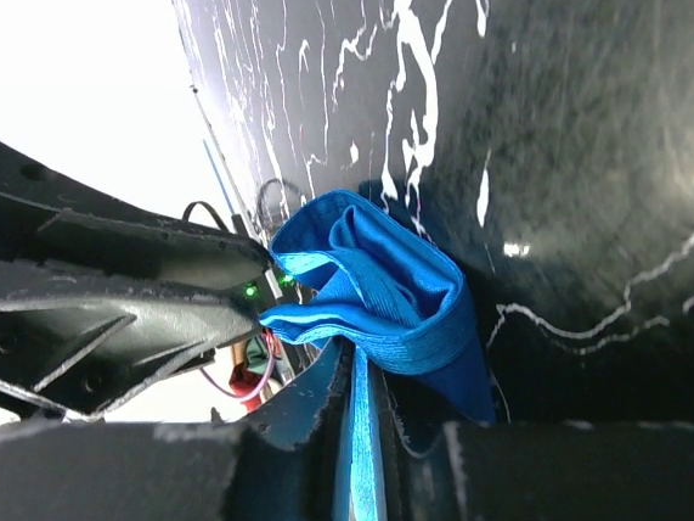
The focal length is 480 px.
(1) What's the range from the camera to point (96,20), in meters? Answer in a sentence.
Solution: Seen from the camera, point (96,20) lies at a depth of 0.514 m.
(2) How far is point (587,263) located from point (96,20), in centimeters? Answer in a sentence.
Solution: The direct distance between point (587,263) and point (96,20) works out to 59.7 cm.
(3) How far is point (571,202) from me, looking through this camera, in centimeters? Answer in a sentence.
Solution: The z-distance from the camera to point (571,202) is 6.2 cm.
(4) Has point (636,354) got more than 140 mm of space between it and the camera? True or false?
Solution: False.
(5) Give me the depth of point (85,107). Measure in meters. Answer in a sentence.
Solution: Point (85,107) appears at a camera distance of 0.588 m.
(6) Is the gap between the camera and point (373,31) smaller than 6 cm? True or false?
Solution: False.
